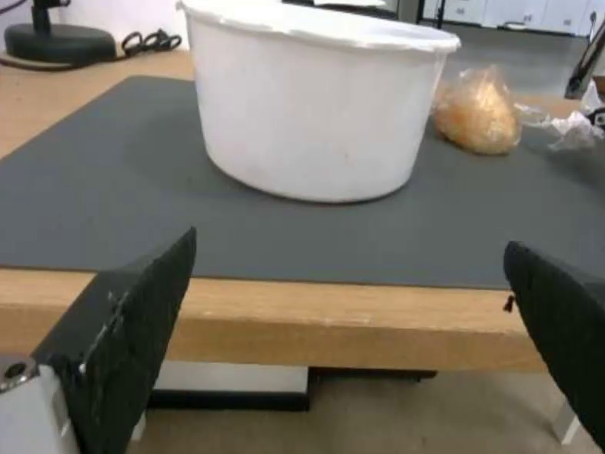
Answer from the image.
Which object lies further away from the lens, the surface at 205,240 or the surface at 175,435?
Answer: the surface at 175,435
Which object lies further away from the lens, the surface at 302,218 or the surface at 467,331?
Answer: the surface at 302,218
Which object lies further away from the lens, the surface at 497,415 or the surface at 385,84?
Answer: the surface at 497,415
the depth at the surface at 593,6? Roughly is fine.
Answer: 2570 mm
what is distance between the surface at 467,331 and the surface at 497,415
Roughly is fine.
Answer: 1187 mm
